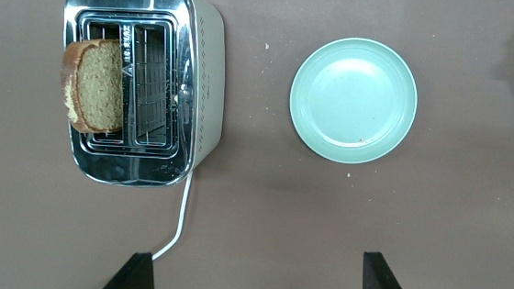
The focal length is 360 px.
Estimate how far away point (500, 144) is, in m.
0.584
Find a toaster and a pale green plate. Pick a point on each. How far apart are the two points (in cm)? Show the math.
Toaster: at (167, 29), depth ≈ 39.2 cm
Pale green plate: at (353, 100), depth ≈ 57.4 cm
Gap across the image ≈ 25.1 cm
Depth gap = 57.4 − 39.2 = 18.2 cm
Total distance = √(gap across the image² + depth gap²) = √(25.1² + 18.2²) = 31.0 cm
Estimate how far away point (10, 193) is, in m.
0.633
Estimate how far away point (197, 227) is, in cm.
63.0
